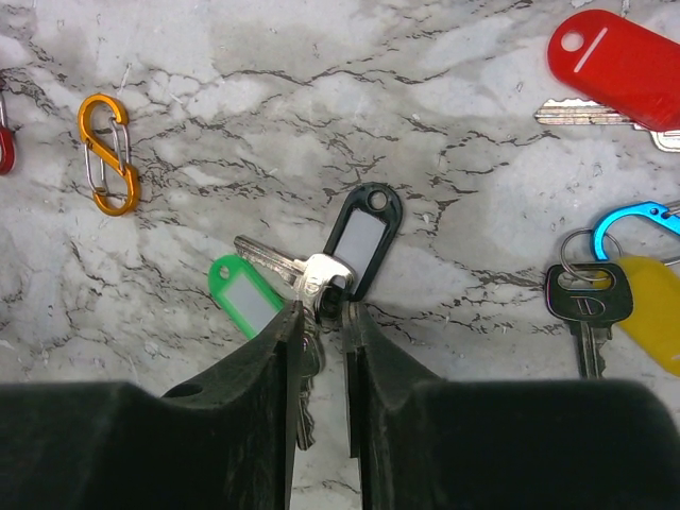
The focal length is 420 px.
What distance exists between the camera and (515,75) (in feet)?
0.439

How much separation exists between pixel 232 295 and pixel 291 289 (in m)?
0.026

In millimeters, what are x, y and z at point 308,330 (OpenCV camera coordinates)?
(-13, 29, 166)

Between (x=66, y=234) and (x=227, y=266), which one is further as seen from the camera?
(x=66, y=234)

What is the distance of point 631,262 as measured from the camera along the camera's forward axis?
0.408 feet

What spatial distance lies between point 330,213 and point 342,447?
0.096 meters

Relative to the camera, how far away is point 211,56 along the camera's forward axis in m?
0.162

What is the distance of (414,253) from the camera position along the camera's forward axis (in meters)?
0.151

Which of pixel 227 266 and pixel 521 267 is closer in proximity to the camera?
pixel 521 267

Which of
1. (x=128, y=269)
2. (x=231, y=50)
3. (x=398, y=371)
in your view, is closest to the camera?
(x=398, y=371)

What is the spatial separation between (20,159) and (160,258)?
0.088 m

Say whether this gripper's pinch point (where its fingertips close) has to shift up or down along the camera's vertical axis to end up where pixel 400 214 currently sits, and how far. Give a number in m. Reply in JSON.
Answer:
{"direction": "up", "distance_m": 0.033}

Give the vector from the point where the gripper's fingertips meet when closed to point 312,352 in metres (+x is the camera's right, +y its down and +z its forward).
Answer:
(-0.005, 0.019, 0.017)

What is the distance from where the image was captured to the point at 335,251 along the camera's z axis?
0.159 metres

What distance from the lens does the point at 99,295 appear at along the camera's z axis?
195 millimetres

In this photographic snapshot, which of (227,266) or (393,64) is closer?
(393,64)

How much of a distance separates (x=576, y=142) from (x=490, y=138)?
0.086 ft

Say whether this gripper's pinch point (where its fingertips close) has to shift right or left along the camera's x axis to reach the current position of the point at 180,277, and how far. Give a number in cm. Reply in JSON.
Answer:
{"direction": "left", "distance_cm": 6.3}

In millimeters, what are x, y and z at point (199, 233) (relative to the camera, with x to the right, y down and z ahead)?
(-60, -10, 175)

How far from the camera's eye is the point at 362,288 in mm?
156

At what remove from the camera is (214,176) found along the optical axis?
0.169 m

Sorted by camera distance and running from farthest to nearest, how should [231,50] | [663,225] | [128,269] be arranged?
1. [128,269]
2. [231,50]
3. [663,225]

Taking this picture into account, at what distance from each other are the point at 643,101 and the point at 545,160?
0.030 meters

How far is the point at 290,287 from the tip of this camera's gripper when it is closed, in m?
0.023

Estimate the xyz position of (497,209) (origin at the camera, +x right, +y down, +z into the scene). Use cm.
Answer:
(5.3, -1.6, 14.1)

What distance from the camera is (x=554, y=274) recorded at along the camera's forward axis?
0.137m

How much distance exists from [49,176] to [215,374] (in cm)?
16.8
